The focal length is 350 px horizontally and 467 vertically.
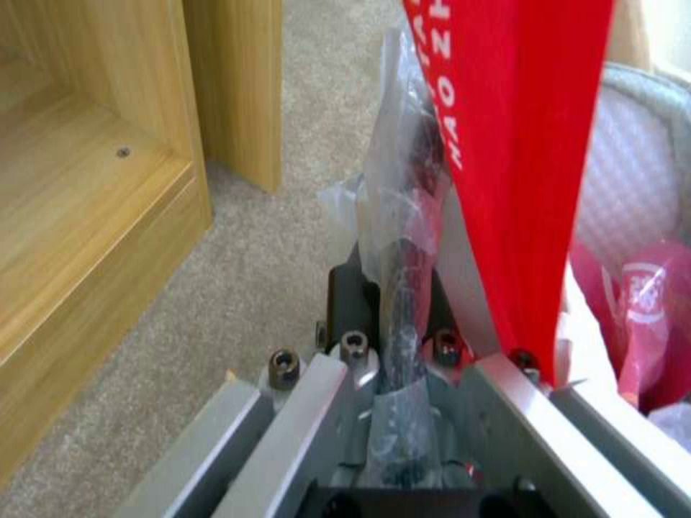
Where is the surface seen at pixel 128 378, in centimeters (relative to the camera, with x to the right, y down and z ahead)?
(-22.4, 9.0, 36.0)

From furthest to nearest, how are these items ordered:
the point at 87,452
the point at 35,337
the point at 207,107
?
the point at 207,107 → the point at 87,452 → the point at 35,337

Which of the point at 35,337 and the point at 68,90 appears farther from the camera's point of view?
the point at 68,90

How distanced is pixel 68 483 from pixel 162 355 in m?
0.112

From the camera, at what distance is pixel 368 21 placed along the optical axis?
0.802 meters

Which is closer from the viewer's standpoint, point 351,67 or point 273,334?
point 273,334

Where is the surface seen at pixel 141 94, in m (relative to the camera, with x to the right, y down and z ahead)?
(-0.226, -0.141, 0.384)

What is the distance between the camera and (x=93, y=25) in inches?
14.20

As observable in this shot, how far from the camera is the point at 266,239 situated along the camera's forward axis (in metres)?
0.476

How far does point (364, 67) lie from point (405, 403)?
2.267 ft

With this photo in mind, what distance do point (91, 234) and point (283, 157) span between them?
0.288 m

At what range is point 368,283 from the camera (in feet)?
0.398

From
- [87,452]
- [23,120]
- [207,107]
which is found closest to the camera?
[87,452]

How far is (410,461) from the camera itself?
0.099 metres

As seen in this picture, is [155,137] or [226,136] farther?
[226,136]

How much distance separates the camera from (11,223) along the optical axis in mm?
316

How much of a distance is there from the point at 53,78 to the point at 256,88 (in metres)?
0.250

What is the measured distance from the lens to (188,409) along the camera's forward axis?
354 millimetres

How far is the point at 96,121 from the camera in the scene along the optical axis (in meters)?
0.402

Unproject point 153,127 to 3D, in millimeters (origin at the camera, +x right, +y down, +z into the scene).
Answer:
(-221, -118, 401)

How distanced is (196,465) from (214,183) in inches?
19.34

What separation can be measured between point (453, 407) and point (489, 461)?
0.049ft

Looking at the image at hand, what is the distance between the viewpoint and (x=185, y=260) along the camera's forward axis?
44.1cm
